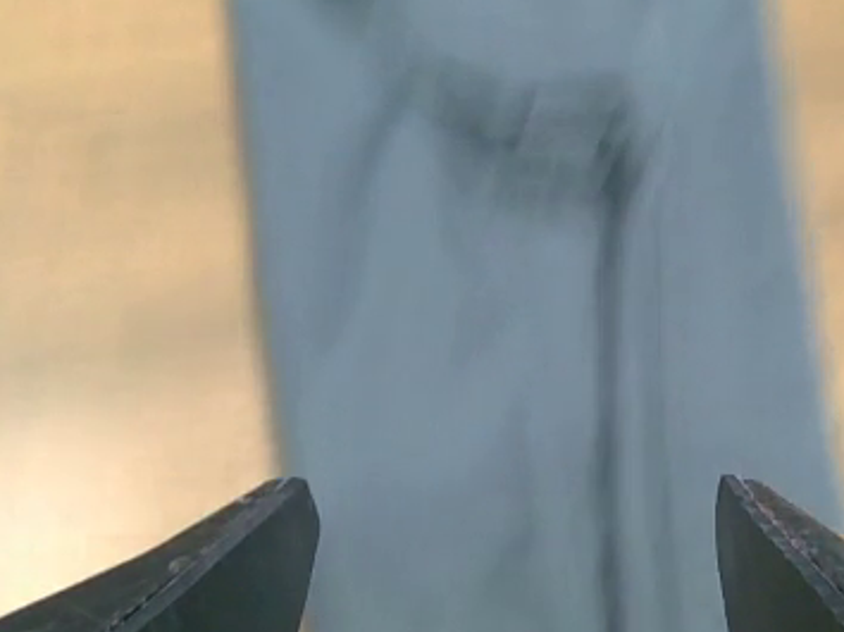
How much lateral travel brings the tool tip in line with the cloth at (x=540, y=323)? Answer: 0.3 centimeters right
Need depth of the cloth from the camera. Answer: 34.2 centimeters
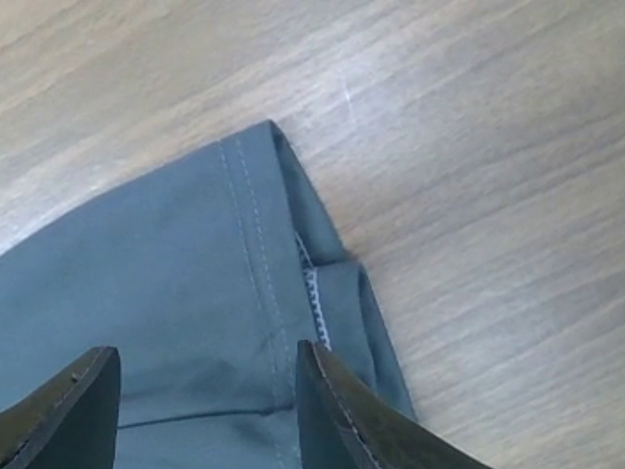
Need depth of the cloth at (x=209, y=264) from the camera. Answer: 24.8 centimeters
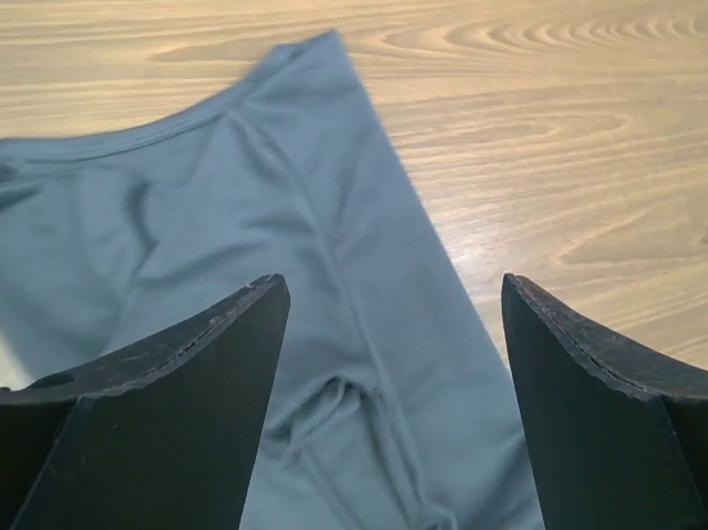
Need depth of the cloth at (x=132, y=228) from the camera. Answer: 27.3 centimeters
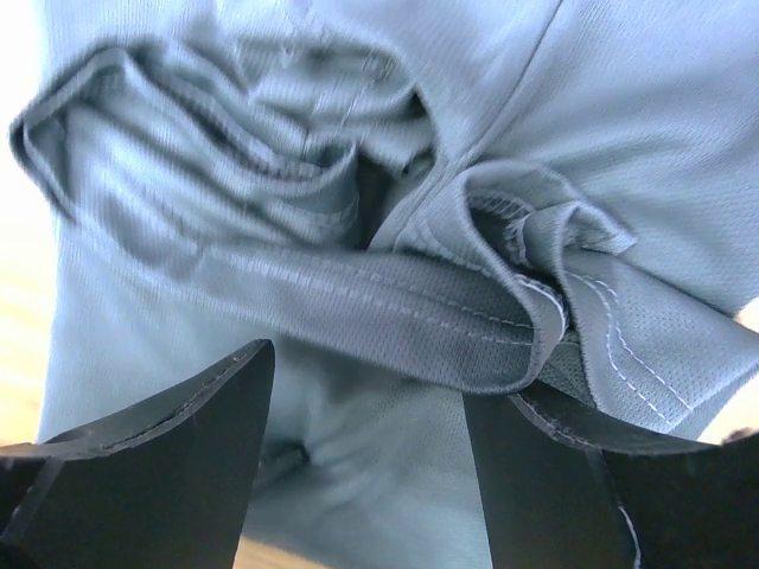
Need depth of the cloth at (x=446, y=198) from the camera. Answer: 12.0 centimeters
